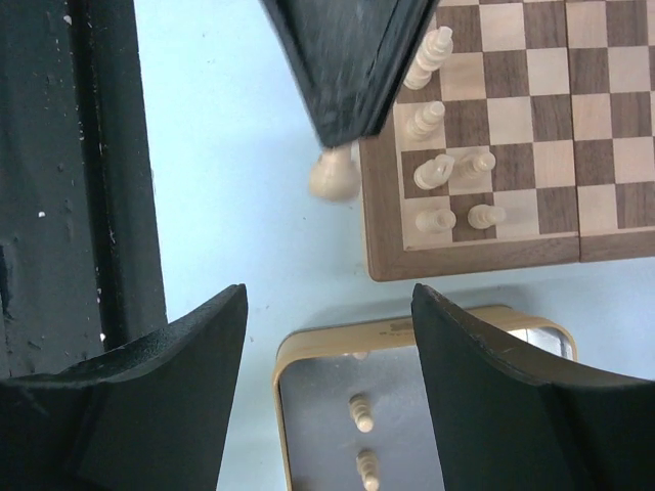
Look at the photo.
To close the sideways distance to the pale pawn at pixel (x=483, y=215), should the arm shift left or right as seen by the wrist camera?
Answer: right
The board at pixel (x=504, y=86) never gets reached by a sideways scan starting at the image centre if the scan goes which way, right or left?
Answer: left
